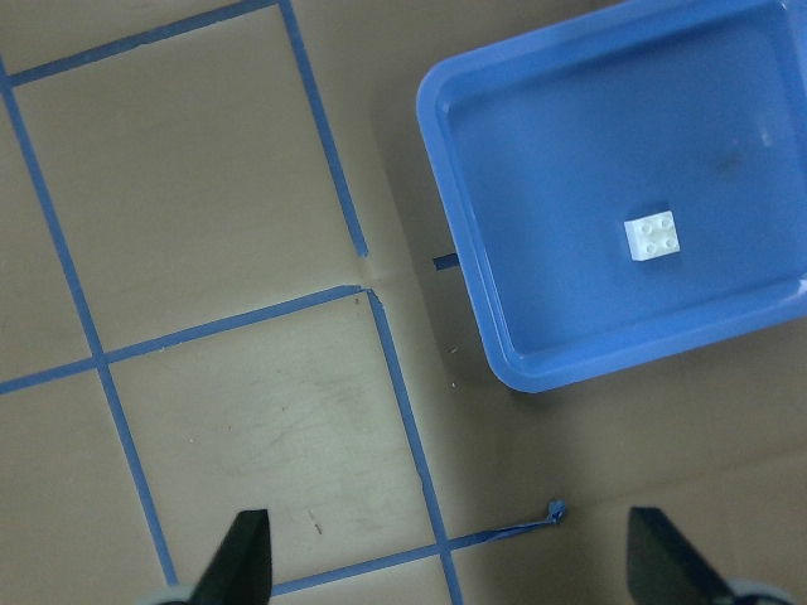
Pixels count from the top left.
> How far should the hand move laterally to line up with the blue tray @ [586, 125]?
Probably 136 millimeters to the right.
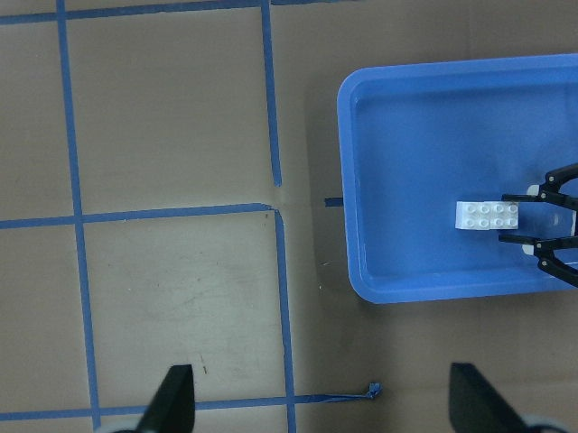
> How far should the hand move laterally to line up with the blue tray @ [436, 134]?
Probably 160 millimeters to the right.
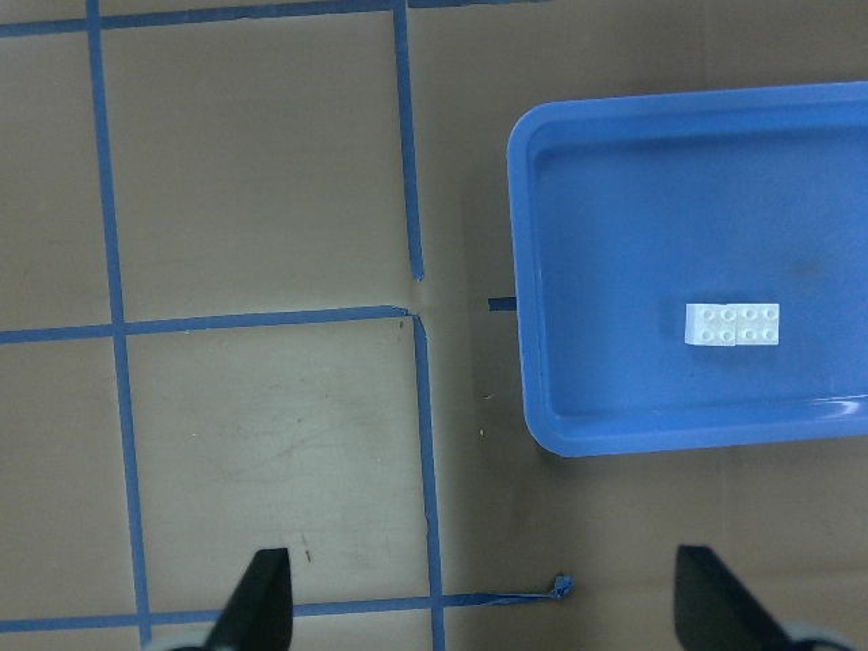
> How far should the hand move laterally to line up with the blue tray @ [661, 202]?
Probably 164 millimeters to the right.
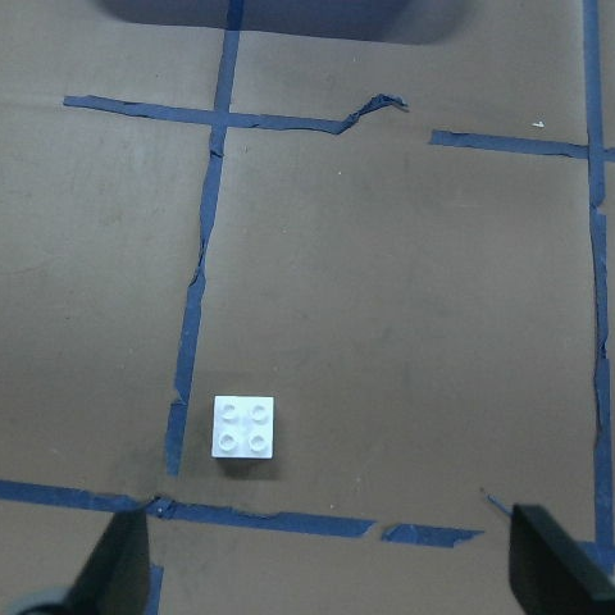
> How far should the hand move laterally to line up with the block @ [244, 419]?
Probably 33 millimeters to the left.
